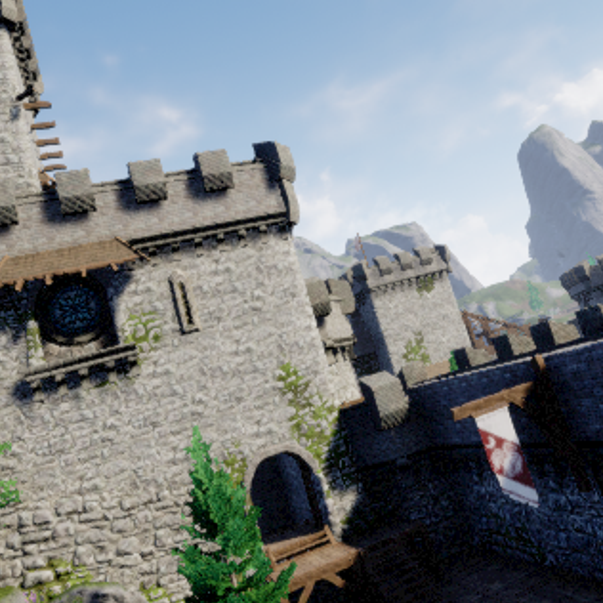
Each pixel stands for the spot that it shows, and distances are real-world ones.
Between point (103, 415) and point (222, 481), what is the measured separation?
8969 millimetres

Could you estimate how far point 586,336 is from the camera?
72.0 feet

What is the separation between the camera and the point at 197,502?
17934 mm

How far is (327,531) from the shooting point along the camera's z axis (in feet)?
85.4

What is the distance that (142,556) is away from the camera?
24.0 m

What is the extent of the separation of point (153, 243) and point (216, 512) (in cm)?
1296

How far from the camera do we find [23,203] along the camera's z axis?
25639 mm

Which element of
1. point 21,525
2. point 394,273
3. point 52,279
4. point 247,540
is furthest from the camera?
point 394,273

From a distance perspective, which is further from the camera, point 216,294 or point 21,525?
point 216,294

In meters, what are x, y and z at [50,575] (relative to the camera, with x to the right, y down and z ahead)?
(-8.64, 9.37, 22.85)

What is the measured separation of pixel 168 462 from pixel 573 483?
1503 centimetres

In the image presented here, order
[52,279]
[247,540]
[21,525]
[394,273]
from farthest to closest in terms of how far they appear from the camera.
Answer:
[394,273] → [52,279] → [21,525] → [247,540]

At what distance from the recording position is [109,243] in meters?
26.1

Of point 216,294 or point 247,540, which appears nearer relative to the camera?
point 247,540

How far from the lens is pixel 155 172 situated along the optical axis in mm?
26835

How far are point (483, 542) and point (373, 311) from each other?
39490 mm

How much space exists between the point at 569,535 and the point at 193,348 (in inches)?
620

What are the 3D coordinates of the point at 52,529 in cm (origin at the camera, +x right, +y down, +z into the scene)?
(-885, 803, 2340)

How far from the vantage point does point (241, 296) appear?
27.5m

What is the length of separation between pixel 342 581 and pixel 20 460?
12.8 m

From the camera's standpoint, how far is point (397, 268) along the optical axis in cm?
6526

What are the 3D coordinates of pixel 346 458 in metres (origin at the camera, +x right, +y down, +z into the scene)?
(2.02, 6.67, 27.12)

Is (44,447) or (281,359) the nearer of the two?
(44,447)
